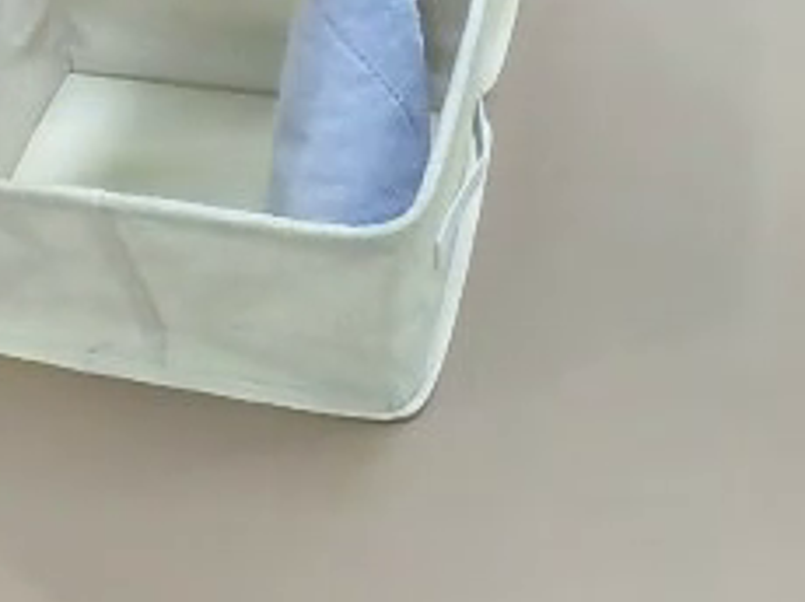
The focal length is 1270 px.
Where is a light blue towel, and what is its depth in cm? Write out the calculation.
Position in the image: (355, 75)
Edge pixels: (292, 34), (421, 46)
Apparent size = sqrt((421 - 292)^2 + (46 - 34)^2) = 130 px
Physical size ≈ 6.3 cm
Depth = focal length * physical size / apparent size = 1270 * 6.3 / 130 = 61.5 cm
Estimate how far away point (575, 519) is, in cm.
58.7
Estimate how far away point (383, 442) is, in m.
0.619
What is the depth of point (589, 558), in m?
0.575
